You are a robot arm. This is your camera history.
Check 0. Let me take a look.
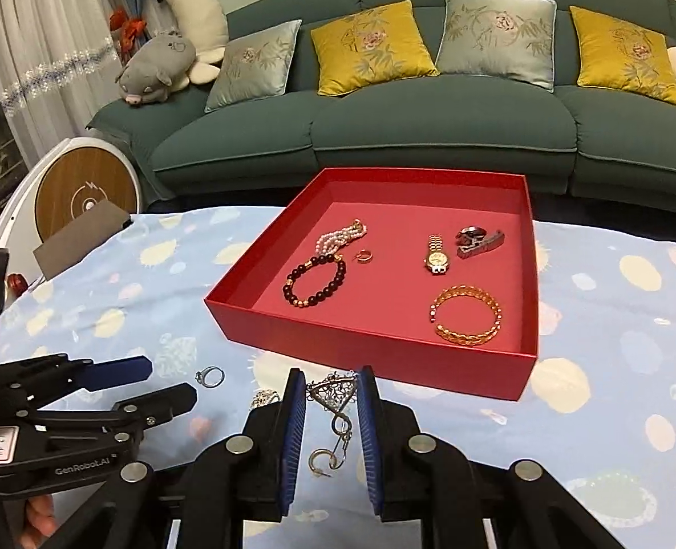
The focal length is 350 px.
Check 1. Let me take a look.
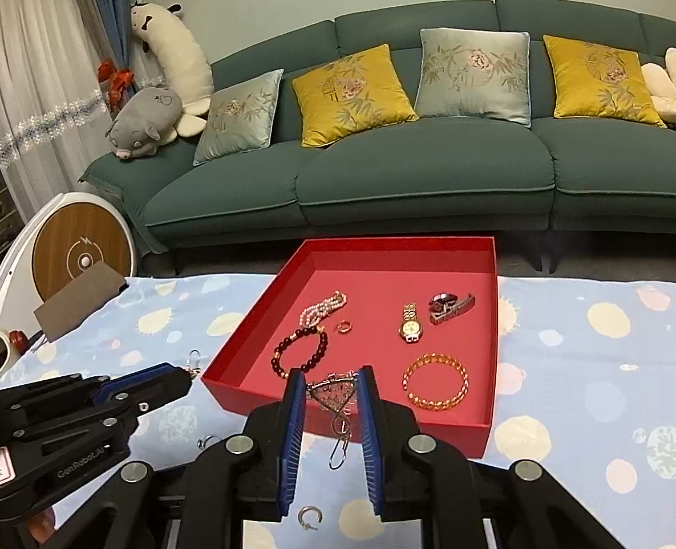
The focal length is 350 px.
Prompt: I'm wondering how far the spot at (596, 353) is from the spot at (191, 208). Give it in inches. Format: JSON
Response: {"value_in": 46.8}

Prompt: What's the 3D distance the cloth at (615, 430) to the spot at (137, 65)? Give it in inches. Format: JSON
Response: {"value_in": 93.5}

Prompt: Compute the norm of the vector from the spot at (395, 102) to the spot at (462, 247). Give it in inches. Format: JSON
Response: {"value_in": 36.8}

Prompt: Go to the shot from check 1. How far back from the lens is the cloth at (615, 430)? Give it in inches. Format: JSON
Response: {"value_in": 7.5}

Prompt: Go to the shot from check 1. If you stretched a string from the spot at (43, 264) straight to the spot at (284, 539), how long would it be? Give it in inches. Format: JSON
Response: {"value_in": 47.8}

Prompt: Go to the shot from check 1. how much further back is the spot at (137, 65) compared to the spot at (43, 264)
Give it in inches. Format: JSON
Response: {"value_in": 26.0}

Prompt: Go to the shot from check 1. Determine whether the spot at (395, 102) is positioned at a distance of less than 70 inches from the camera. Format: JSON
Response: {"value": true}

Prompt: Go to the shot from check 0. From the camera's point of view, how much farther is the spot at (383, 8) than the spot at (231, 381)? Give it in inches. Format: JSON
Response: {"value_in": 31.1}

